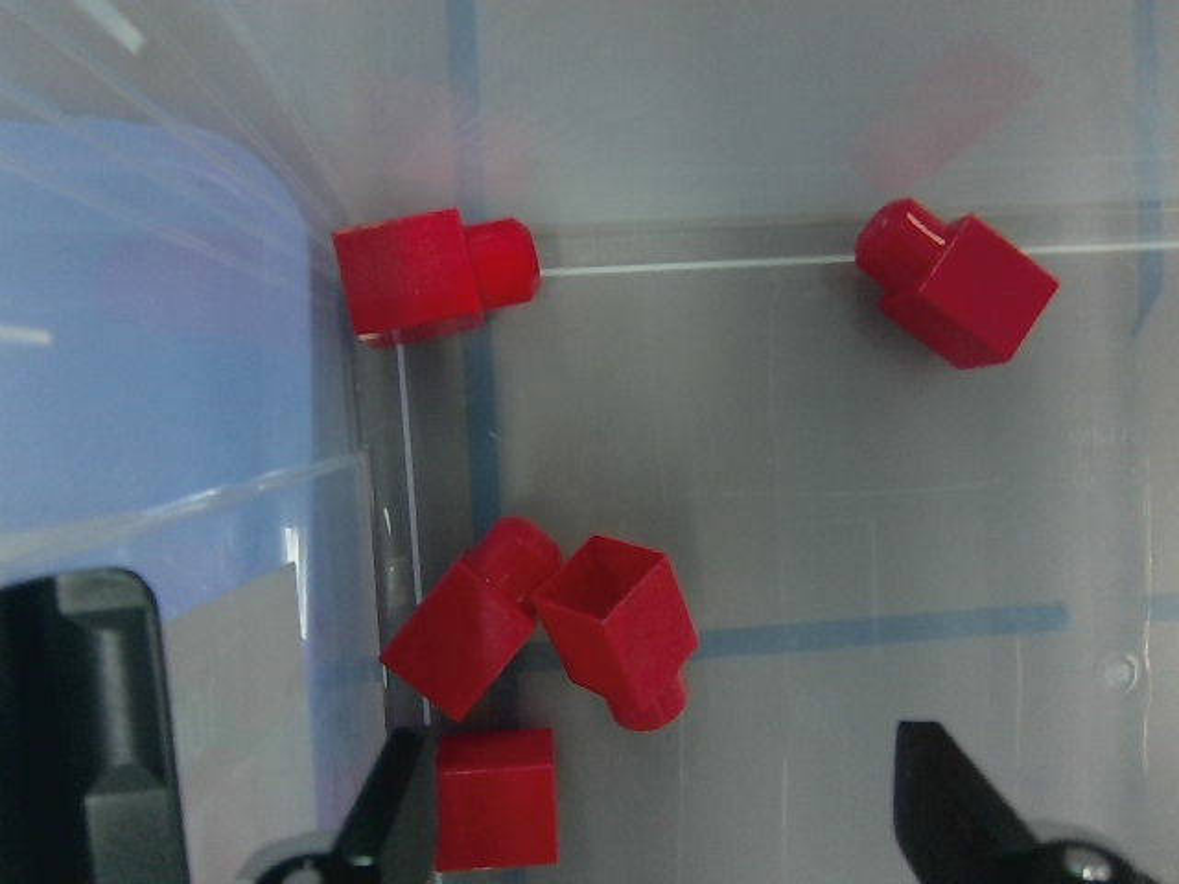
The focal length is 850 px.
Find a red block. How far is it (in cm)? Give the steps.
Pixel: (964, 290)
Edges: (871, 221), (1025, 336)
Span in pixels = √((1025 − 871)² + (336 − 221)²) = 192 px
Real span ≈ 6.0 cm
Depth = focal length × real span ÷ span in pixels = 850 × 6.0 ÷ 192 = 26.6 cm
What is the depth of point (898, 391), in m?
0.299
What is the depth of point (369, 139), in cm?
20.6
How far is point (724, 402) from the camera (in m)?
0.294
